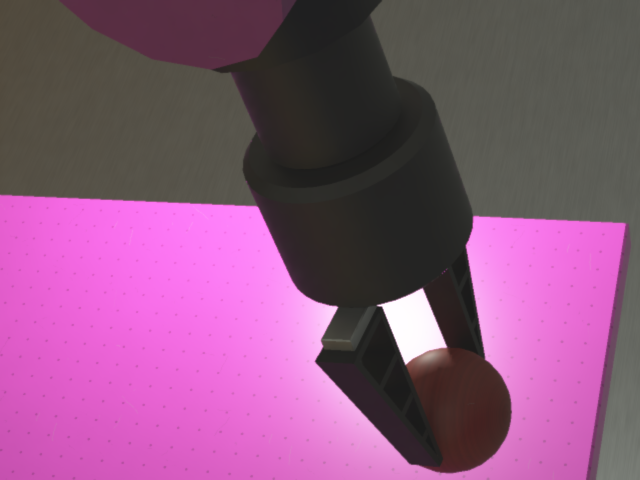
Between the point at (478, 325) and the ball at (462, 406), what's the distance?
approx. 0.05 meters

Tell me the distance from the camera to the point at (484, 201).
approx. 2.06 meters

Based on this photo, what's the distance between the point at (584, 95) and the point at (383, 259)?
approx. 1.61 meters

How far from the camera would you say the ball at (462, 406) is?
approx. 0.67 meters

Distance of the point at (380, 23) from the lens?
approx. 2.34 meters

I'm trying to figure out if the point at (545, 398) or the point at (625, 398) is closer to the camera. Which?
the point at (545, 398)

